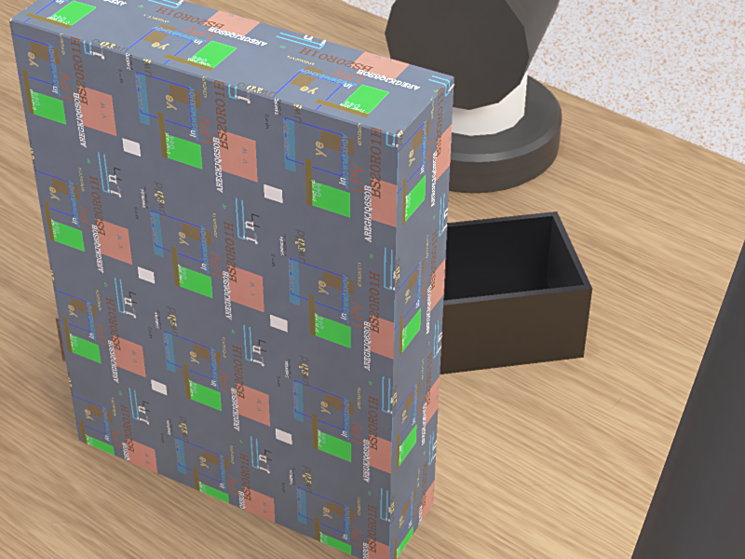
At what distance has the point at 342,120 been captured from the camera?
66.2cm

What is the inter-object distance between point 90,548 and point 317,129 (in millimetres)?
311

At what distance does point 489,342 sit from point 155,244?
10.40 inches

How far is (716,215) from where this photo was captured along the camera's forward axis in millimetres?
1094

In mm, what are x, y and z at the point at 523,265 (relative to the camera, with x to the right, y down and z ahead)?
(103, -10, 1018)

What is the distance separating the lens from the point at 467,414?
933 mm

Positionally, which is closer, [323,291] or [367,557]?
[323,291]

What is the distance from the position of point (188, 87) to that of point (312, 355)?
15.4 cm

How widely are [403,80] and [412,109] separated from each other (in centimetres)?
2.4

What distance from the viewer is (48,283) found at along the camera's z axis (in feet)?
3.375

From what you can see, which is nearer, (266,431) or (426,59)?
(266,431)

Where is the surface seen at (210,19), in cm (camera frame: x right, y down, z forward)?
(-7.9, -12.7, 72.9)

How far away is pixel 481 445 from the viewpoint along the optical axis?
0.912 m

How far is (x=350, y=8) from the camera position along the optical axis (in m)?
1.326

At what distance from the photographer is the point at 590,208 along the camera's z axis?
43.31 inches

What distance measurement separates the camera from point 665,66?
263.6cm

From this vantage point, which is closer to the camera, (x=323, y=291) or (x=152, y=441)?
(x=323, y=291)
